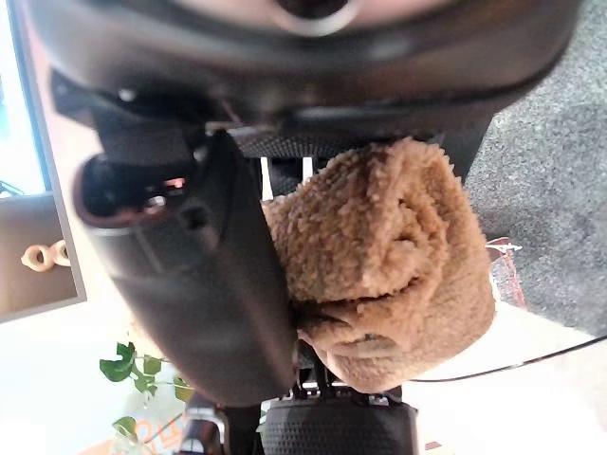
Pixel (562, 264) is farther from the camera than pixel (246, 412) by 13.2 inches.
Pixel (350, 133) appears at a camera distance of 2.5 inches.
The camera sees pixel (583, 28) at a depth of 14.9 inches.
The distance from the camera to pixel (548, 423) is 21.5 inches.
